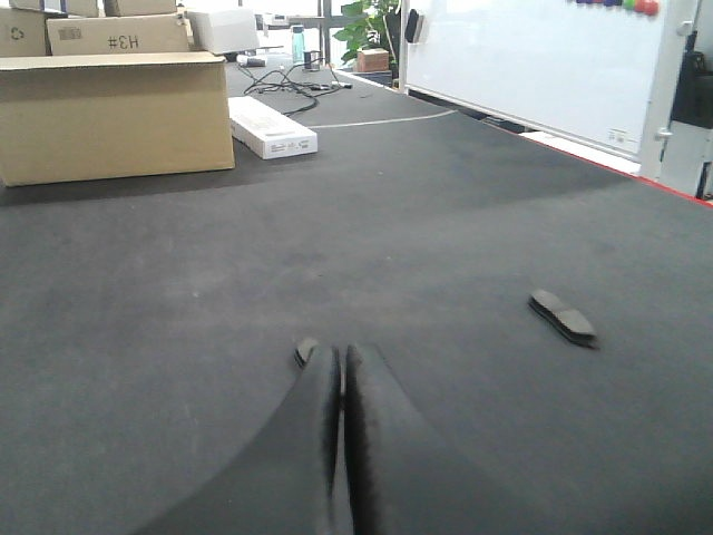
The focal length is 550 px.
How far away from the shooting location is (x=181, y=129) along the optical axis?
1.126 meters

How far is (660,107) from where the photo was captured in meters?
1.088

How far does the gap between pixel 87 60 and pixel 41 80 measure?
3.48 inches

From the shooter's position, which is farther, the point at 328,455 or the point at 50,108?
the point at 50,108

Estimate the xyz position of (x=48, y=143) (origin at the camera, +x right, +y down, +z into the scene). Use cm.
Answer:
(-57.1, -19.5, 106.7)

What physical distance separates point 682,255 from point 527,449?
19.26 inches

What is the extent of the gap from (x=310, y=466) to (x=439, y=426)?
43.5 centimetres

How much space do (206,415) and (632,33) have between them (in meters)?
1.093

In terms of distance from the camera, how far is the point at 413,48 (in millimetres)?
1993

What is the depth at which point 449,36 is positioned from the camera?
68.99 inches

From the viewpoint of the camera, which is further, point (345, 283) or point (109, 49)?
point (109, 49)

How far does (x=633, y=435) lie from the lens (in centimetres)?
47.7

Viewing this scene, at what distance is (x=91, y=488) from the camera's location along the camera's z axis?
16.78 inches

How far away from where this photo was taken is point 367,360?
11.5 centimetres

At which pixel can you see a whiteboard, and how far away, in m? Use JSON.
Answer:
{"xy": [524, 57], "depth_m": 1.423}

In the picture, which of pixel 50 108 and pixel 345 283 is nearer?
pixel 345 283

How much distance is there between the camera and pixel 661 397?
1.700 feet

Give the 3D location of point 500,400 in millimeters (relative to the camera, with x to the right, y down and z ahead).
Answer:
(145, 146, 515)
